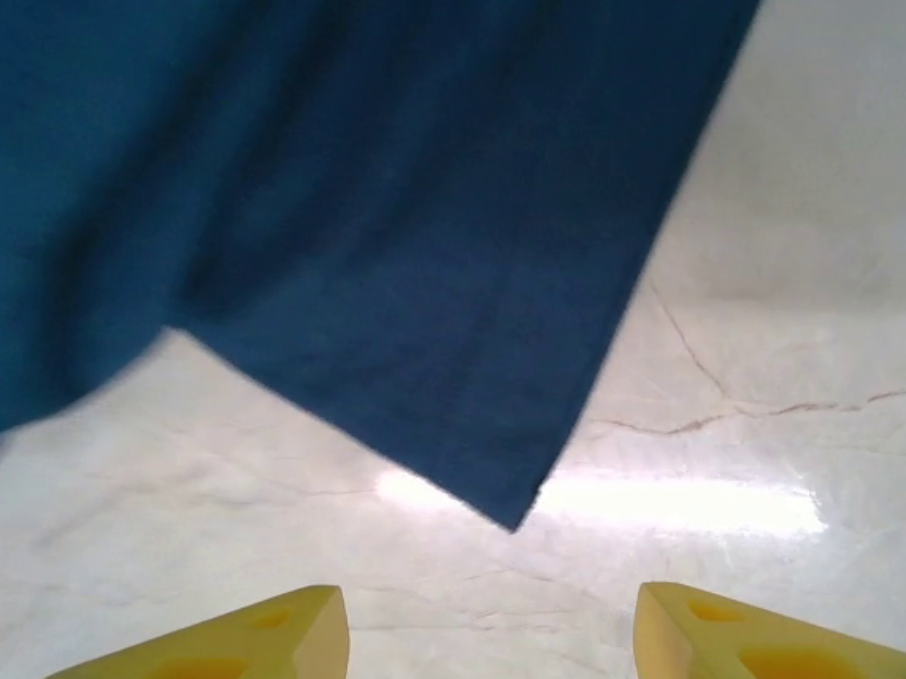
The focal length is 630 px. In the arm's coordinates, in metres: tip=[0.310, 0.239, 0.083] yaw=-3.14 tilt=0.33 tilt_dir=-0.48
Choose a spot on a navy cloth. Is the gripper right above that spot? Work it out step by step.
Navy cloth: pixel (395, 203)
Where the gripper would land: (567, 442)
Offset right in the image ≈ -0.042 m
Offset up in the image ≈ 0.058 m
Image right, in the arm's axes = (cos(yaw), sin(yaw)) = (cos(-3.14), sin(-3.14)) = (-1.000, -0.002)
Image up, in the arm's axes = (-sin(yaw), cos(yaw)) = (0.002, -1.000)
Move = offset right × image right + offset up × image up = -0.042 × (-1.000, -0.002) + 0.058 × (0.002, -1.000) = (0.042, -0.058) m
Target = tip + move = (0.310, 0.239) + (0.042, -0.058) = (0.352, 0.181) m
Distance to move = √(0.042² + (-0.058)²) = 0.072 m
Lined up (within 0.02 m)? 0.072 ≥ 0.02, so no
